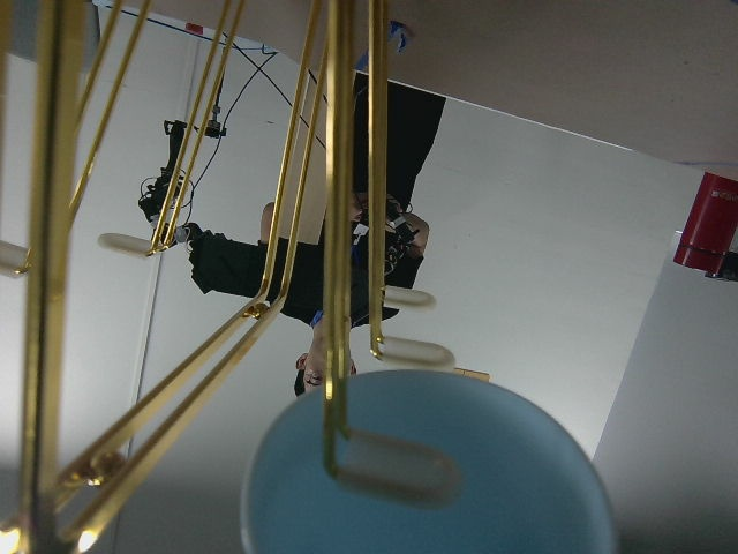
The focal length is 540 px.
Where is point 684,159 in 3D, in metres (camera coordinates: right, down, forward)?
(0.359, -0.136, 0.609)

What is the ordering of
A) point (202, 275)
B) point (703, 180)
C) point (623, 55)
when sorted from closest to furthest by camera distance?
point (623, 55) < point (703, 180) < point (202, 275)

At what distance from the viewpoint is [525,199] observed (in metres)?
2.604

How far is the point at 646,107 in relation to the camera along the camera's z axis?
418mm

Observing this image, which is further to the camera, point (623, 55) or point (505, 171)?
point (505, 171)

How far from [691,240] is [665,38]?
24.23 inches

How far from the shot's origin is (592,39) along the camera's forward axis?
0.293 metres

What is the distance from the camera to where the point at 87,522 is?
0.330ft

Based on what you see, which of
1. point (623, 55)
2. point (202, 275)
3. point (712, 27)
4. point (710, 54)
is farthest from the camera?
point (202, 275)

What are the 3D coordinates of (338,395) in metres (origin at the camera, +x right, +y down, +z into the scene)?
(-0.009, 0.033, 0.153)

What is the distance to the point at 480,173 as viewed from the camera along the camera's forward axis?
255.2cm

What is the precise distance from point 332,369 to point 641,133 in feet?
1.561

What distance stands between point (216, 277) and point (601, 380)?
2386mm

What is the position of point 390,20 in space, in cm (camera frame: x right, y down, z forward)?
(1.4, -16.9, 35.0)

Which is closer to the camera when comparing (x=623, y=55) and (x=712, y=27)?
(x=712, y=27)

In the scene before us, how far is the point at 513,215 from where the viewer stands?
8.576 feet

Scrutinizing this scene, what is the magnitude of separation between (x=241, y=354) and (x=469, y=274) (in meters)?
2.521

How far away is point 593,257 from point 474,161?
2.632 feet

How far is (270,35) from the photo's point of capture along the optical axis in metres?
0.492

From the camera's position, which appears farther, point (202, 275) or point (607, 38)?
point (202, 275)

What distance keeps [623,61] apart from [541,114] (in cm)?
24.1

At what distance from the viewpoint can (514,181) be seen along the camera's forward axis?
2.580m

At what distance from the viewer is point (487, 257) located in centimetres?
264.3
